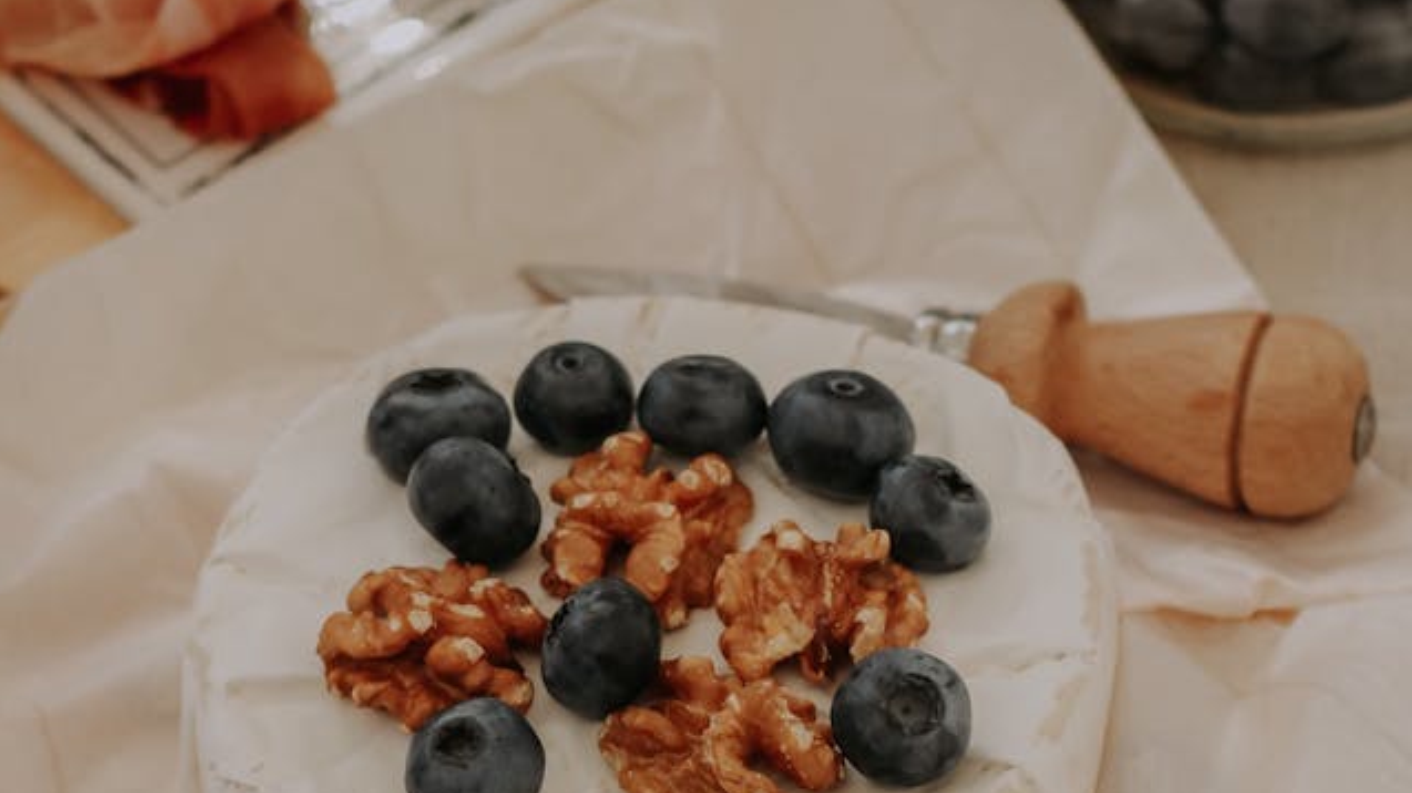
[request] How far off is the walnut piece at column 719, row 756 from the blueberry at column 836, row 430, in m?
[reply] 0.049 m.
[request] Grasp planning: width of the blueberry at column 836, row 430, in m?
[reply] 0.018 m.
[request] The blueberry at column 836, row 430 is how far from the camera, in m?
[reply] 0.522 m.
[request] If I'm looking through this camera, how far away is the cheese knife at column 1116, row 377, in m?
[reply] 0.562 m.
